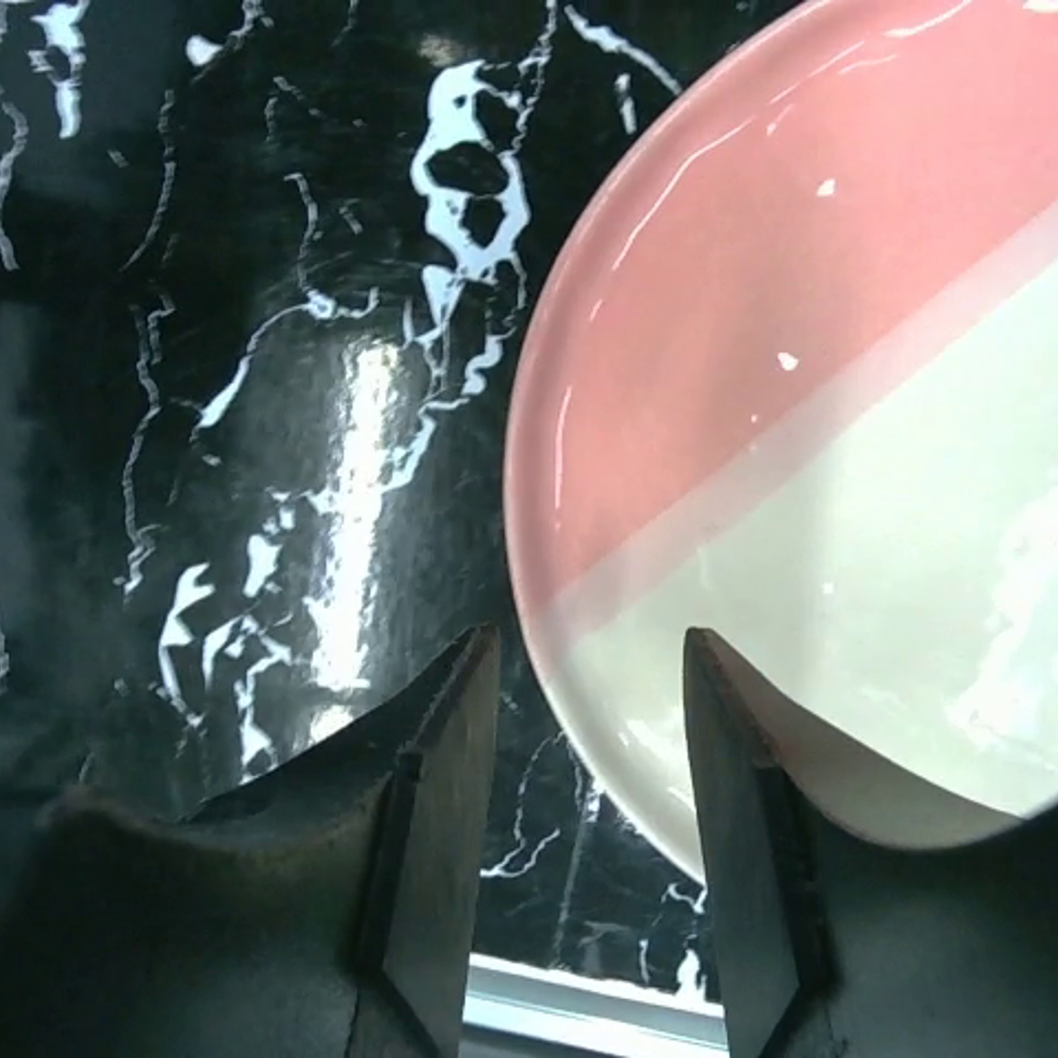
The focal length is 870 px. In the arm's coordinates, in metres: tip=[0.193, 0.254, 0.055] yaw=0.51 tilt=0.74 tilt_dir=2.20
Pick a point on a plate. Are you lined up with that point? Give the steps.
Plate: pixel (907, 395)
Spot straight below the gripper: (611, 603)
Error right in the image: about 0.061 m
Error up in the image: about 0.045 m
Image right, in the arm's axes = (cos(yaw), sin(yaw)) = (cos(0.51), sin(0.51)) = (0.873, 0.488)
Image up, in the arm's axes = (-sin(yaw), cos(yaw)) = (-0.488, 0.873)
Move = error right * image right + error up * image up = 0.061 * (0.873, 0.488) + 0.045 * (-0.488, 0.873) = (0.031, 0.069) m
Goal = tip + move = (0.193, 0.254) + (0.031, 0.069) = (0.224, 0.323) m
Distance to move = sqrt(0.031^2 + 0.069^2) = 0.076 m
Lined up (within 0.02 m)? 0.076 >= 0.02, so no
